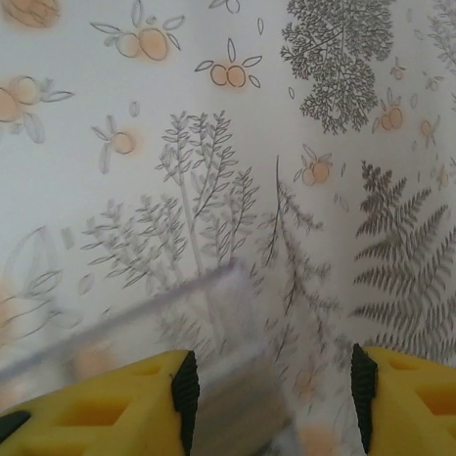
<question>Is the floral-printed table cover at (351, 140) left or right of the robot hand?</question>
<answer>That's right.</answer>
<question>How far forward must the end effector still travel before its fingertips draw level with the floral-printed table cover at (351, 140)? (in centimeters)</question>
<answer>Around 13.2 centimeters forward.</answer>
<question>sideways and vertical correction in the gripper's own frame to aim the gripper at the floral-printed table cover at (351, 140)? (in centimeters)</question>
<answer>Shift 4.3 centimeters right and 2.5 centimeters up.</answer>
